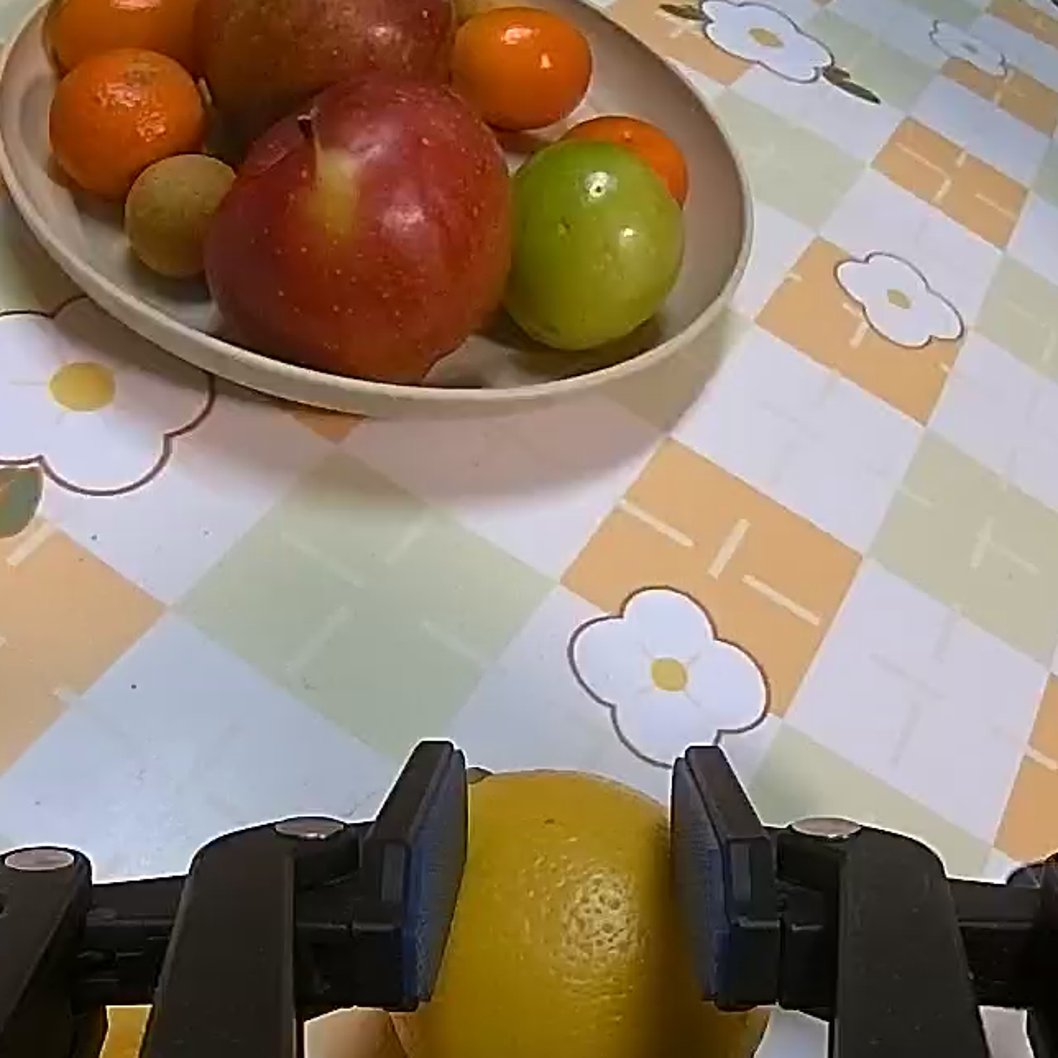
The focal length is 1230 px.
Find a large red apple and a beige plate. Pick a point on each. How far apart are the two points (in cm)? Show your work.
Large red apple: pixel (362, 232), depth ≈ 22.4 cm
Beige plate: pixel (71, 224), depth ≈ 25.5 cm
Gap in the image plane ≈ 7.4 cm
Depth gap = 25.5 − 22.4 = 3.1 cm
Straight-line distance = √(gap in the image plane² + depth gap²) = √(7.4² + 3.1²) = 8.0 cm
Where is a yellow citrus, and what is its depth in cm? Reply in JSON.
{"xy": [564, 1002], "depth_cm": 14.0}
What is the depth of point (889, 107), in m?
0.440
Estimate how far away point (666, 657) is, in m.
0.253
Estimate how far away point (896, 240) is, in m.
0.381
